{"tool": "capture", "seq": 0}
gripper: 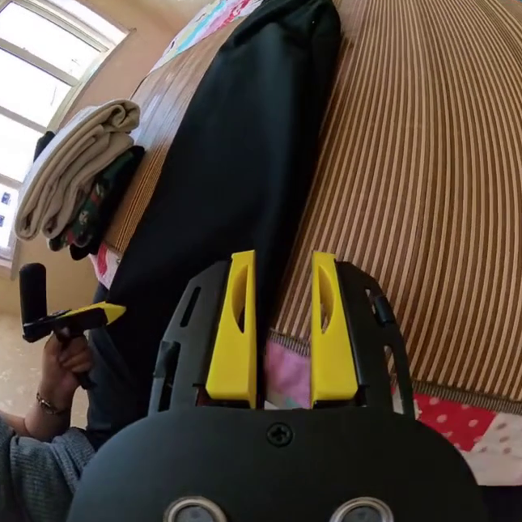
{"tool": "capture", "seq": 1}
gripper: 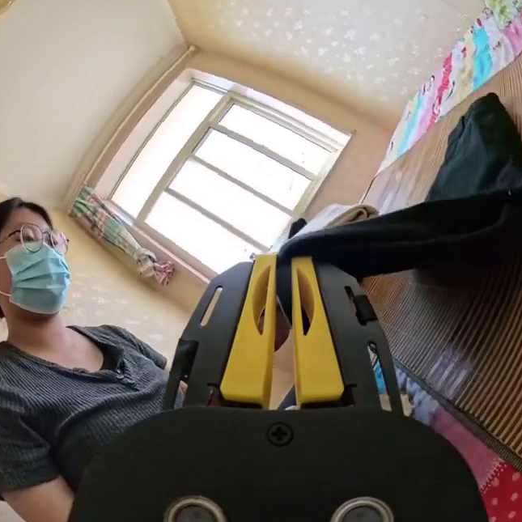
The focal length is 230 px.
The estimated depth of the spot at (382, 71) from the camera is 112.2 centimeters.
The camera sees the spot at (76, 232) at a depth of 186.0 centimeters.
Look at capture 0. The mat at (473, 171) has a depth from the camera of 12.3 centimeters.
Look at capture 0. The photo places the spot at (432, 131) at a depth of 14.5 centimeters.
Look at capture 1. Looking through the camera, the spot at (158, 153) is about 224.0 centimeters away.
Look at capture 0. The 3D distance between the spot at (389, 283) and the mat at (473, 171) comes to 12.1 centimeters.
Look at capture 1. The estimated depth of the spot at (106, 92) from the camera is 164.1 centimeters.
